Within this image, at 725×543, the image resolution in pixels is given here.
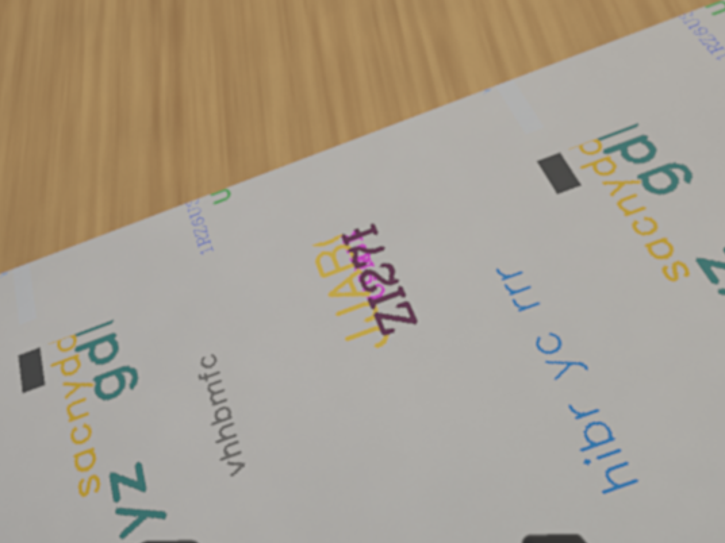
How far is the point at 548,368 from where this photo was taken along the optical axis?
18.2 centimetres

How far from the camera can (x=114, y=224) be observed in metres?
0.216

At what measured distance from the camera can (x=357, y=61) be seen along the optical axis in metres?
0.234

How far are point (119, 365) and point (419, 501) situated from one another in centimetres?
8.8

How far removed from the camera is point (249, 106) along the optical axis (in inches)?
9.08

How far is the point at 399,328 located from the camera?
0.624ft

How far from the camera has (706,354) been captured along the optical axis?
179 mm

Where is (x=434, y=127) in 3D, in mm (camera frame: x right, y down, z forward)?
(21, -43, 218)

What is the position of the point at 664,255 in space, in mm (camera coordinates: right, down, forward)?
(75, -4, 192)

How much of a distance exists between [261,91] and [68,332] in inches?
3.86

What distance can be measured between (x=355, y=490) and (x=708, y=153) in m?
0.129

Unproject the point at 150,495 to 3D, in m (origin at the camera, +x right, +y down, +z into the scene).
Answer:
(-0.053, 0.056, 0.177)

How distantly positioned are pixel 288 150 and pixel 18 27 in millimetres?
129

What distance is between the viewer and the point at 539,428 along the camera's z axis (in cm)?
17.5

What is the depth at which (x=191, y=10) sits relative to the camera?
25.4cm

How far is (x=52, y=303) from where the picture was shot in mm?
205
